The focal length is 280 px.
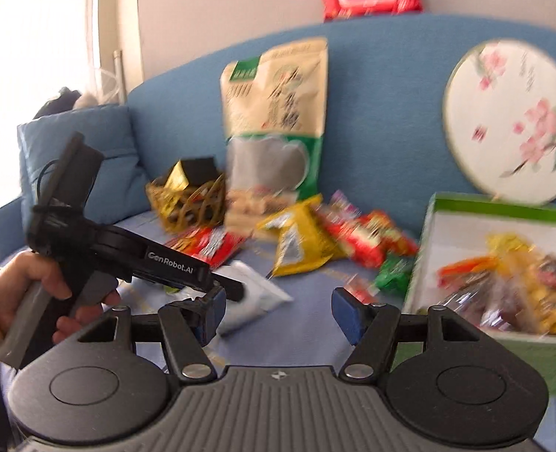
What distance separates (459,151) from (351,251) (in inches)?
7.26

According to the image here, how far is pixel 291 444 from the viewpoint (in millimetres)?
37

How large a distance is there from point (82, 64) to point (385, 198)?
3.328ft

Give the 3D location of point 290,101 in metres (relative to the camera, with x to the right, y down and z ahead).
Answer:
(0.016, -0.166, 0.344)

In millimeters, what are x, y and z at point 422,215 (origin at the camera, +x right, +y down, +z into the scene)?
(189, -13, 327)

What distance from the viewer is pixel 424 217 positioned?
326 millimetres

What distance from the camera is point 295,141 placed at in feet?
1.16

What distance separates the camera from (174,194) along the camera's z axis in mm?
395

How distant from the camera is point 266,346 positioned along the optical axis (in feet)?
0.73

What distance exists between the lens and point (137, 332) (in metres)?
0.08

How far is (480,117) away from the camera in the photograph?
0.795 ft

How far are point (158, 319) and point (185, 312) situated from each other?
0.01 meters

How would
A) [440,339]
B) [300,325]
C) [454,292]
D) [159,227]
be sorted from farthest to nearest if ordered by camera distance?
[159,227], [300,325], [454,292], [440,339]

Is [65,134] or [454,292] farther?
[65,134]

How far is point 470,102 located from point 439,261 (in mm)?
197

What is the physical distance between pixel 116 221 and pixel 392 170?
539 mm

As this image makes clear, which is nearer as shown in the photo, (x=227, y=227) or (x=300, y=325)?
(x=300, y=325)

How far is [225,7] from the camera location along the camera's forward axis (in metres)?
0.48

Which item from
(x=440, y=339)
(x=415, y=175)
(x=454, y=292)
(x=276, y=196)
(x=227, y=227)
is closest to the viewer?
(x=440, y=339)

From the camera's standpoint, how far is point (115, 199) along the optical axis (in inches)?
20.61

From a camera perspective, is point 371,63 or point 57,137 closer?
point 371,63

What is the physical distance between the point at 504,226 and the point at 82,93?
101.4 cm

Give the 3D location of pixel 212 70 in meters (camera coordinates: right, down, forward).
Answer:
(-0.133, -0.315, 0.485)
